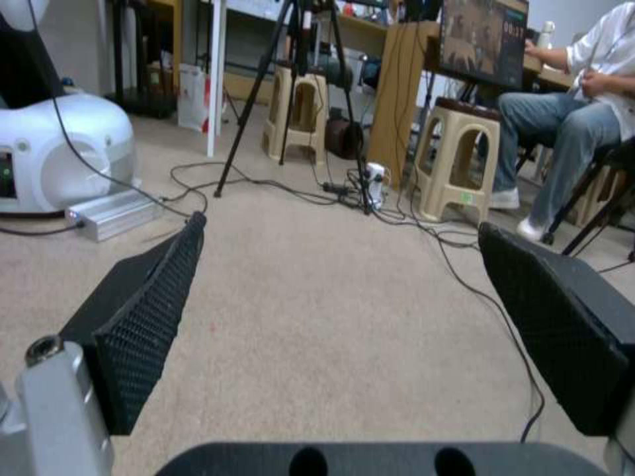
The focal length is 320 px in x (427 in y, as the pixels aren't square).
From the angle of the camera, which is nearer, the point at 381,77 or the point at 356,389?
the point at 356,389

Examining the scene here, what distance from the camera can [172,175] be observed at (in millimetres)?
1445

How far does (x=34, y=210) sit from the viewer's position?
916 millimetres

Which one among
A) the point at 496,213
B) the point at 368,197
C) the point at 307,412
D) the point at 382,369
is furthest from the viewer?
the point at 496,213

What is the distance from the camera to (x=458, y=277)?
1182mm

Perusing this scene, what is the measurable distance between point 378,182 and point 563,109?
1057mm

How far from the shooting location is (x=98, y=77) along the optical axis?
208.6cm

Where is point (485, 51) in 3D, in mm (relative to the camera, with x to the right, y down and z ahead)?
(842, -702, 1592)

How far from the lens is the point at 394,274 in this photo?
1.106m

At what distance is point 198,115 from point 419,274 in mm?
1722

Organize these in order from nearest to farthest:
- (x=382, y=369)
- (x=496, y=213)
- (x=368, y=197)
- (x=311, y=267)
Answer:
(x=382, y=369) < (x=311, y=267) < (x=368, y=197) < (x=496, y=213)

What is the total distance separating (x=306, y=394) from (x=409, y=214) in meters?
1.160

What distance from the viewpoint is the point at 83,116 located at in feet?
3.243

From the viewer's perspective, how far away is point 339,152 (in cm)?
238.8

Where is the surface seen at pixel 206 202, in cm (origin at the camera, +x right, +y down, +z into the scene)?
(-43.9, -10.7, 127.6)

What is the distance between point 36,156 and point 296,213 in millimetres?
851

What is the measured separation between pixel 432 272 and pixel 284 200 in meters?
0.679

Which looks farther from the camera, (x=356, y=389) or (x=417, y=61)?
(x=417, y=61)

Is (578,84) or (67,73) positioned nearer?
(578,84)

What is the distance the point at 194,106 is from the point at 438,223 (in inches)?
65.03

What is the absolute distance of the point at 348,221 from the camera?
142.7 cm

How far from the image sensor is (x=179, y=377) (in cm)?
61.1

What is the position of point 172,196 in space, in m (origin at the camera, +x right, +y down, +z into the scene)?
(-0.566, -0.124, 1.266)
